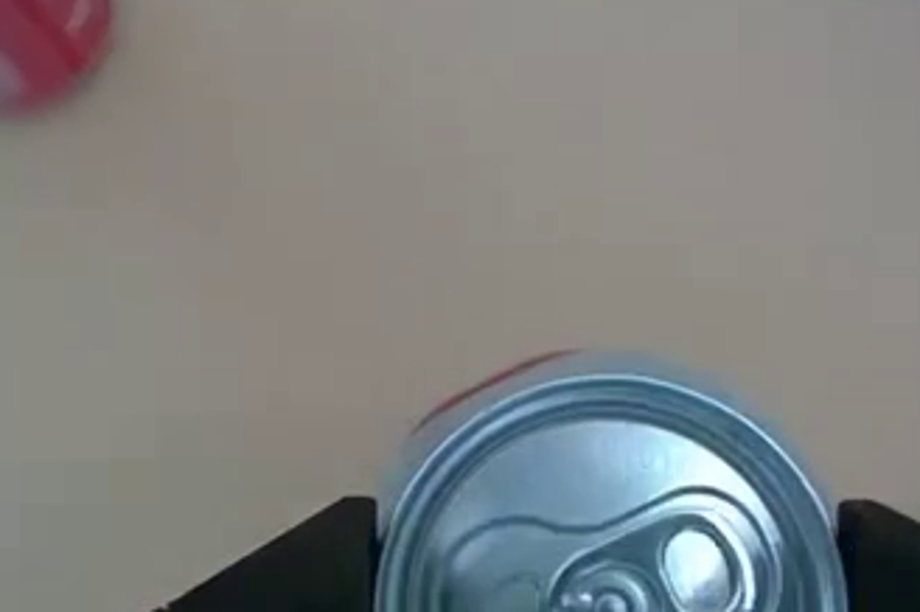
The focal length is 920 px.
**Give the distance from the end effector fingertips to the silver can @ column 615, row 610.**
1.5 cm

